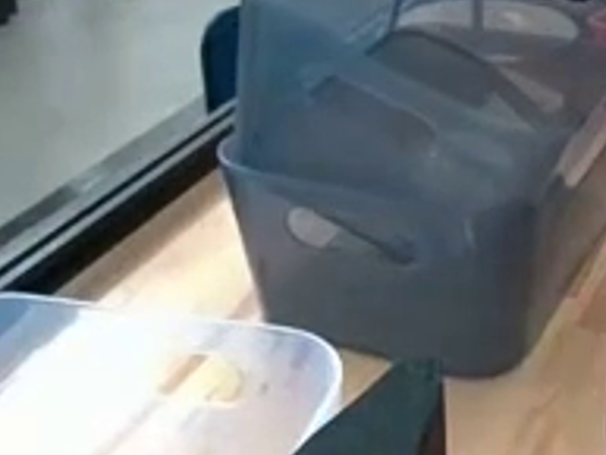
Operator: How far into the scene is the point at (x=177, y=64), counting from the camera?
1. 186.1 centimeters
2. 303.6 centimeters
Robot: 2
Operator: From the camera's point of view, which is nearer: the point at (x=591, y=221) or the point at (x=108, y=51)?
1. the point at (x=108, y=51)
2. the point at (x=591, y=221)
Robot: 2
Operator: Estimate how far from the lens the point at (x=576, y=133) is.
1. 17.8 centimeters
2. 85.7 centimeters
3. 39.0 centimeters
4. 8.1 centimeters
Robot: 3
Operator: camera to the point at (x=595, y=362) distance pls
1. 6.8 centimeters
2. 40.3 centimeters
3. 12.3 centimeters
4. 22.2 centimeters
Robot: 2
Operator: Distance from camera to the point at (x=573, y=258): does it exceed 70 centimeters?
1. No
2. Yes
Robot: 1
Operator: Report the depth value at the point at (x=64, y=309).
1. 162.0 centimeters
2. 25.4 centimeters
3. 47.2 centimeters
4. 87.4 centimeters
Robot: 3
Operator: Using depth, how far is the point at (x=591, y=221) from the point at (x=177, y=64)?
1. 384.6 centimeters
2. 266.6 centimeters
Robot: 2
Operator: What's the spatial distance between the point at (x=595, y=362) and the point at (x=64, y=309)?
1. 36.7 centimeters
2. 23.4 centimeters
Robot: 2
